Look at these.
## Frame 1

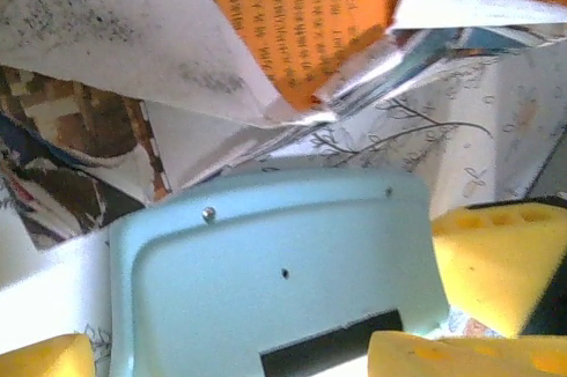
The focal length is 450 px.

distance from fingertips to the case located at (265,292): 28 millimetres
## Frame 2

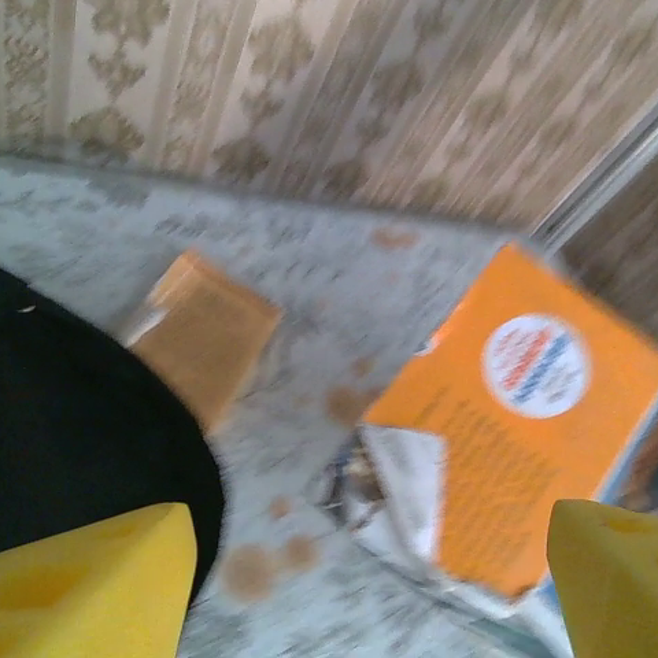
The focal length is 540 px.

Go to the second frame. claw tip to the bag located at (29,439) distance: 274 millimetres
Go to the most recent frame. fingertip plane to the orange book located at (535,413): 133 millimetres
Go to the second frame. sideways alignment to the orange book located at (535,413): 76 millimetres right
